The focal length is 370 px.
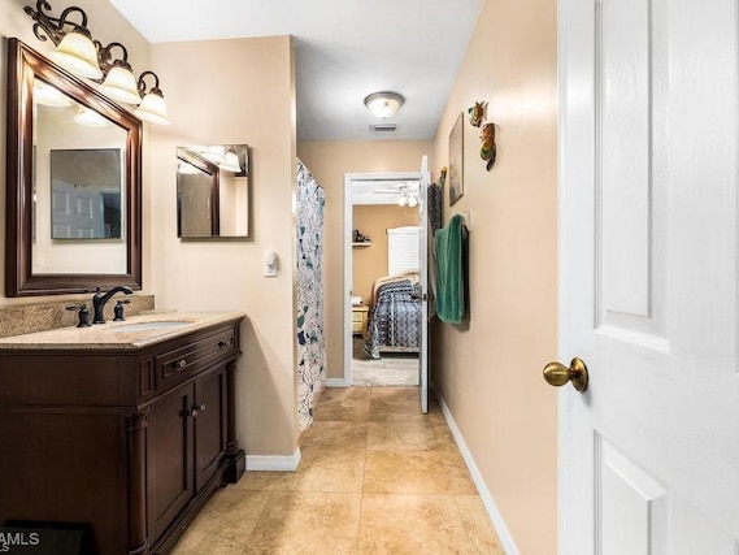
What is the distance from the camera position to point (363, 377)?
3944mm

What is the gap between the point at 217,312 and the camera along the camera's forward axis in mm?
2090

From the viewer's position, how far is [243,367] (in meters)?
2.12

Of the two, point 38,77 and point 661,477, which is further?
point 38,77

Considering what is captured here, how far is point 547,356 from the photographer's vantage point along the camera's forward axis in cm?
116

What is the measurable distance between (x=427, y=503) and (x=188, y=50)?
9.03 ft

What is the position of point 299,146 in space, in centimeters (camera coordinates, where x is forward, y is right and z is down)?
(369, -70, -131)

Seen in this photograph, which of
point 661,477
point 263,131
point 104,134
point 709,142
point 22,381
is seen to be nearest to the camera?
point 709,142

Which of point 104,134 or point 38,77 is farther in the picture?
point 104,134

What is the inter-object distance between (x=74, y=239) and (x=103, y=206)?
244 millimetres

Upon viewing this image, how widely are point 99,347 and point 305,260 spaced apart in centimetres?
169

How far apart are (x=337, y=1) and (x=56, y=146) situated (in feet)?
4.66

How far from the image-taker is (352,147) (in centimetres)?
366

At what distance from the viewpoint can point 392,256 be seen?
668cm

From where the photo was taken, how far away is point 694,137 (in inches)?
17.4

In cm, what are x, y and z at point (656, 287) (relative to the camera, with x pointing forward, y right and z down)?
(52, 40, 1)

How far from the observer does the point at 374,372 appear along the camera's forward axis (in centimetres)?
413

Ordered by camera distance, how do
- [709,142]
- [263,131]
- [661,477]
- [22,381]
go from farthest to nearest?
[263,131]
[22,381]
[661,477]
[709,142]

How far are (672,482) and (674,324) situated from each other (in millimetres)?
203

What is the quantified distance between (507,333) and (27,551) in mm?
1862

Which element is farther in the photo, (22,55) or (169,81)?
(169,81)

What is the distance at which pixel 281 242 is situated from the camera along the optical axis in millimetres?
2101

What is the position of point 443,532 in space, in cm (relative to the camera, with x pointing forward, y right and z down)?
(160, 32, 110)
